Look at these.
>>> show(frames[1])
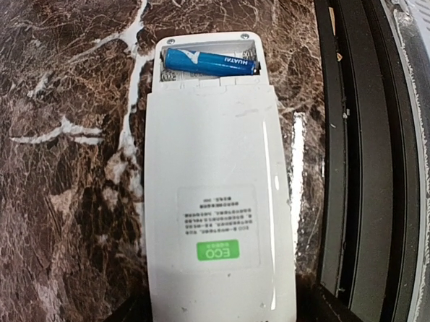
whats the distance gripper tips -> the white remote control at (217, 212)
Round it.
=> 4 centimeters
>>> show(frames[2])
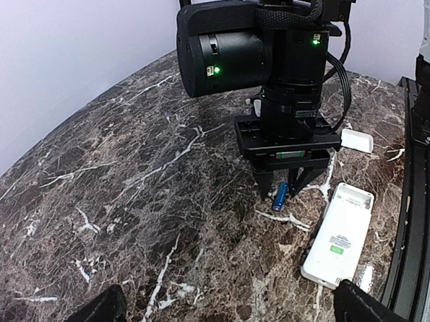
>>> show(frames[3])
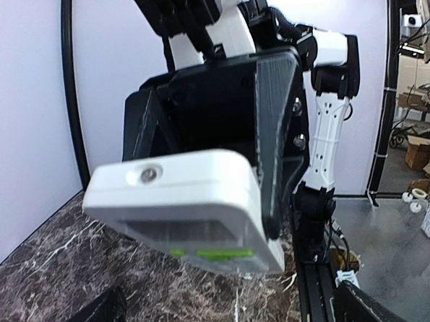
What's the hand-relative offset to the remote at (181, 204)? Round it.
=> Left: 1 centimeter; up: 5 centimeters; back: 1 centimeter
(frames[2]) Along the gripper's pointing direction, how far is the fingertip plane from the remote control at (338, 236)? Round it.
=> 13 centimeters
